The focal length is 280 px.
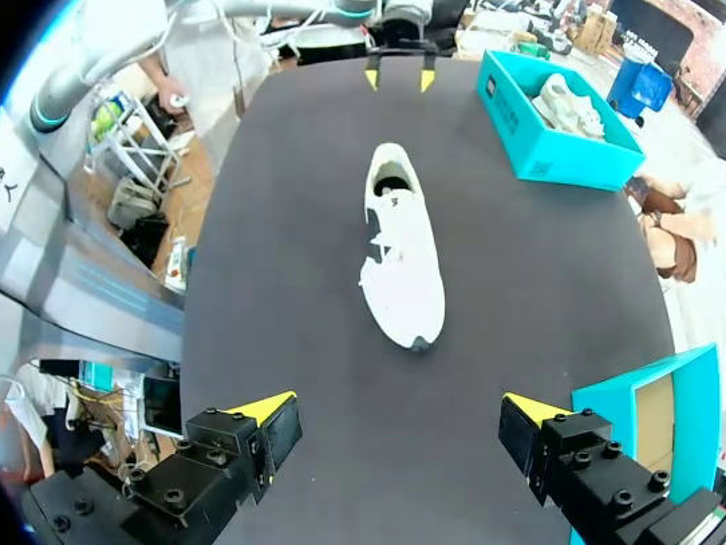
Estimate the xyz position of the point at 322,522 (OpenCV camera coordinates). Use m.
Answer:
(-0.076, 0.359, 0.287)

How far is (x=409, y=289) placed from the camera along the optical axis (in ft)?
1.128

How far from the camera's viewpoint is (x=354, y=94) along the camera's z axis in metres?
0.641

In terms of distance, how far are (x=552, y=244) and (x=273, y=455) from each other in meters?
0.513

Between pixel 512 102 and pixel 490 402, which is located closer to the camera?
pixel 490 402

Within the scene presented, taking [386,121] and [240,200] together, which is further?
[386,121]

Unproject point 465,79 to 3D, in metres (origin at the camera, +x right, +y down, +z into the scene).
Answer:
(0.274, -0.578, 0.649)

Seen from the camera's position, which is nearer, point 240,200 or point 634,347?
point 634,347

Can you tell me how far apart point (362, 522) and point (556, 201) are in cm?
66.2

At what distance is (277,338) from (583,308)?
503 millimetres

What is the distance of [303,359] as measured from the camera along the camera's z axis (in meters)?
0.390

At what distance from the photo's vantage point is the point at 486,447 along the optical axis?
12.16 inches

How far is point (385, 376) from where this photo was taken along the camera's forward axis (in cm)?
36.9

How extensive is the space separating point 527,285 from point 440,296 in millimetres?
167

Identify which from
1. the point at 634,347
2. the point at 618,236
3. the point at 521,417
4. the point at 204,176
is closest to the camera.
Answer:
the point at 521,417

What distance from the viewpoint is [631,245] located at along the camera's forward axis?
398 mm

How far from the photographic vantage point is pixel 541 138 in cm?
37.2

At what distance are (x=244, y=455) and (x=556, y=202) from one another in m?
0.601

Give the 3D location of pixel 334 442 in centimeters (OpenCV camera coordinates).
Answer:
(-4.7, 23.3, 33.9)

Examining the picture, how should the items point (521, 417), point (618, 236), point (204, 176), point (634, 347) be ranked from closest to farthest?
point (521, 417) → point (634, 347) → point (618, 236) → point (204, 176)

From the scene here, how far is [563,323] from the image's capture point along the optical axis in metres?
0.363

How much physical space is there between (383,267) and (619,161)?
54.0cm

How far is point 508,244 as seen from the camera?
42.7cm
